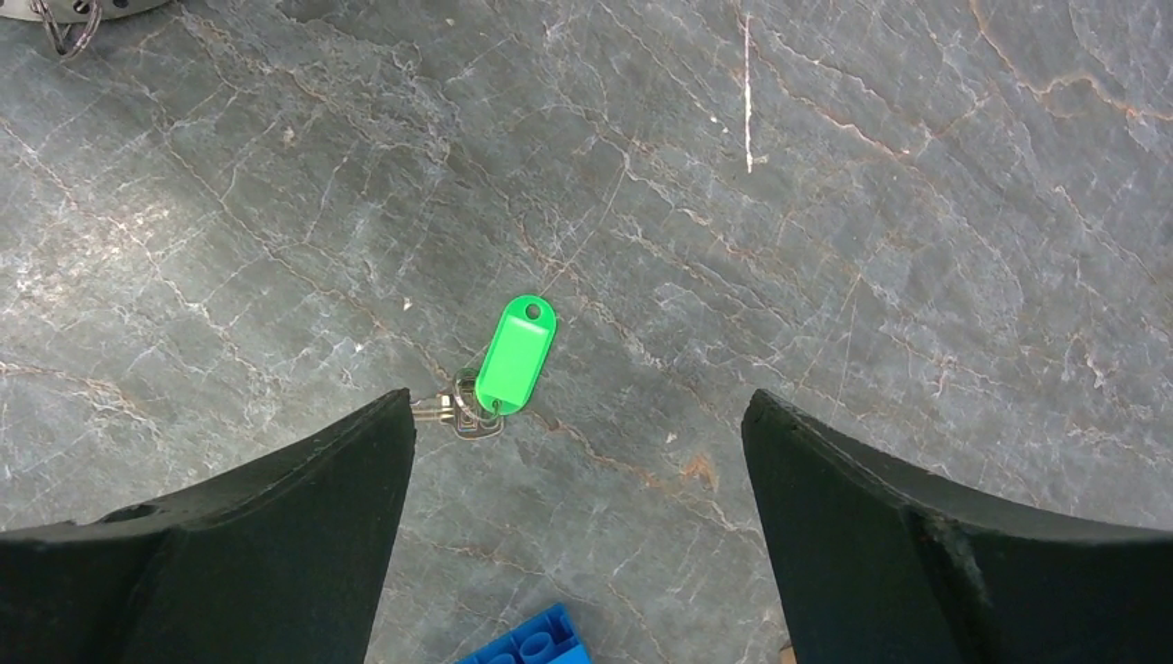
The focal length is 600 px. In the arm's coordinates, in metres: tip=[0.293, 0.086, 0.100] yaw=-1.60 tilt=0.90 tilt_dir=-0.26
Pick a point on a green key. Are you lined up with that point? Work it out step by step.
Green key: at (512, 360)
Spot straight below the gripper: (515, 372)
Offset right in the picture ≈ -0.001 m
Offset up in the picture ≈ 0.005 m
Picture right, in the arm's axes = (cos(yaw), sin(yaw)) = (cos(-1.60), sin(-1.60)) = (-0.029, -1.000)
Picture up, in the arm's axes = (-sin(yaw), cos(yaw)) = (1.000, -0.029)
Move = offset right × picture right + offset up × picture up = -0.001 × (-0.029, -1.000) + 0.005 × (1.000, -0.029) = (0.005, 0.001) m
New position = tip + move = (0.293, 0.086) + (0.005, 0.001) = (0.298, 0.087) m
Length of the move = √(0.005² + 0.001²) = 0.005 m
Lined up (within 0.02 m)? 0.005 < 0.02, so yes
